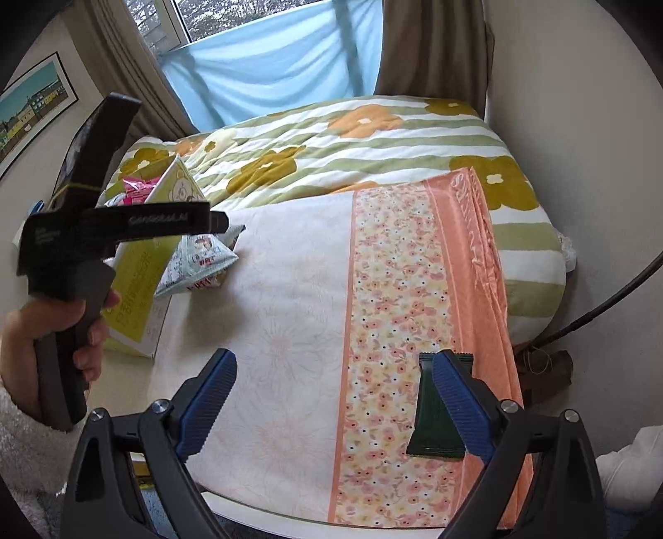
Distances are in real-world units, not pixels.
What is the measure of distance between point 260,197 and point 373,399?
643 mm

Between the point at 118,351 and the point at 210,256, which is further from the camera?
the point at 118,351

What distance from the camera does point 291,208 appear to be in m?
0.367

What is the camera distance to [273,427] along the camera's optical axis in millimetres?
210

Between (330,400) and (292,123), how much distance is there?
1.081 metres

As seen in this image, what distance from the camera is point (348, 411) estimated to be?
207mm

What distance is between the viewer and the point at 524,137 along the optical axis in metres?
0.631

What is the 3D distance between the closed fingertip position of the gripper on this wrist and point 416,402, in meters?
0.123

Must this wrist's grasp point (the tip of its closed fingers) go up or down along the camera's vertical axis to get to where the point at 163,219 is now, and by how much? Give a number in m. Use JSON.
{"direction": "up", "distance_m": 0.071}

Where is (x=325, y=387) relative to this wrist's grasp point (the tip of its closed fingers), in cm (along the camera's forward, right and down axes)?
(9.4, -0.7, 6.1)

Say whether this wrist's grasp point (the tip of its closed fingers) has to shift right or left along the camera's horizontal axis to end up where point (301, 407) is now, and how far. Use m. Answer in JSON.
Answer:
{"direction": "left", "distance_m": 0.029}

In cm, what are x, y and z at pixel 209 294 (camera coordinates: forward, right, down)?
(30.9, -16.1, 1.5)

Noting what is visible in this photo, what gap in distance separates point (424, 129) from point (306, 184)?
19.28 inches

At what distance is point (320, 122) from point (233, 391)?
1.004 metres

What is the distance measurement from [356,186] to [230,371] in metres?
0.615

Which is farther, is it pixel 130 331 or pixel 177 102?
pixel 177 102

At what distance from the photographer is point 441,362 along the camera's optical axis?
4.07 inches

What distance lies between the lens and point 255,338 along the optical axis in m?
0.264

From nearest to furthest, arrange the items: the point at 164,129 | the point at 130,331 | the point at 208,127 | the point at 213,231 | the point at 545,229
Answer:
the point at 213,231
the point at 130,331
the point at 545,229
the point at 164,129
the point at 208,127

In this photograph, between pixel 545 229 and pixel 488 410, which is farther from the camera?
pixel 545 229

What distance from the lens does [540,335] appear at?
1.557ft

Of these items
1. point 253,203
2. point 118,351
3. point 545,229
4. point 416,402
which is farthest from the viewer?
point 253,203

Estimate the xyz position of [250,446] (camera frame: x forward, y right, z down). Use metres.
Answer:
(0.202, -0.079, 0.159)

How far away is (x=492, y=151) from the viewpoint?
1.945ft

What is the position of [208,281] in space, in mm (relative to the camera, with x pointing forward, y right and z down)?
(295, -155, -2)

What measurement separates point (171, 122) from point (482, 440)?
1844 millimetres

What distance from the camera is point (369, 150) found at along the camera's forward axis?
2.346ft
